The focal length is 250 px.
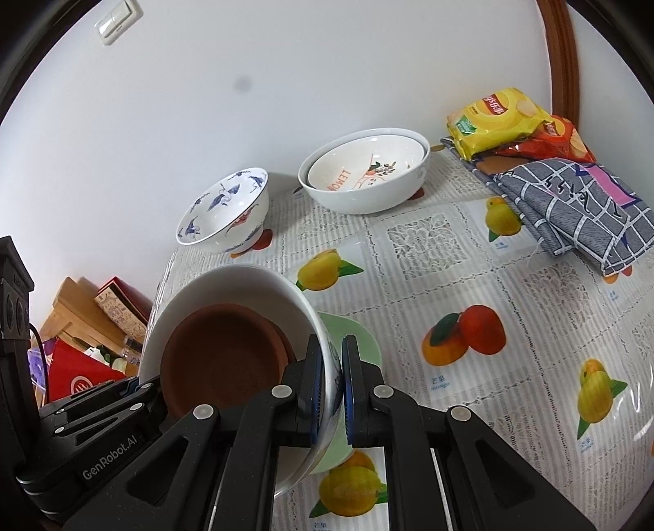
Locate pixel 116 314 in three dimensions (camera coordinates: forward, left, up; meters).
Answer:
(0.582, 0.693, -0.115)

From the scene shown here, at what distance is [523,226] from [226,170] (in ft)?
1.63

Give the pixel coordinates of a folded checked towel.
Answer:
(572,208)

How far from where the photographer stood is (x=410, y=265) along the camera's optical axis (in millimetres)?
272

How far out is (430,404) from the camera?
0.598 ft

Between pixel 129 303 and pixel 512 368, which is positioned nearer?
pixel 512 368

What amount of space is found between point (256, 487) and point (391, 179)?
0.29 metres

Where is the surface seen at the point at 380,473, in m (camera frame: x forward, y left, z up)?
(0.159, -0.039, -0.160)

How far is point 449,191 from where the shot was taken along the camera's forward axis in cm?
32.4

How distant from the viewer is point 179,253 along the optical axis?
1.568 feet

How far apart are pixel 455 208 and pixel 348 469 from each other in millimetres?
322

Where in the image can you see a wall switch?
[119,20]

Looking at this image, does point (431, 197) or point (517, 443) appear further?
point (431, 197)

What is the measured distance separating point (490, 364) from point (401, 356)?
0.09m

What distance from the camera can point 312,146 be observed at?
40.9 cm

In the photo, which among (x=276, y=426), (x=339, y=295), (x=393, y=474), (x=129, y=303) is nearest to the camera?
(x=393, y=474)

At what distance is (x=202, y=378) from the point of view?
0.380 feet

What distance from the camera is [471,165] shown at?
1.101 feet

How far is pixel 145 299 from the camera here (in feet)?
2.08
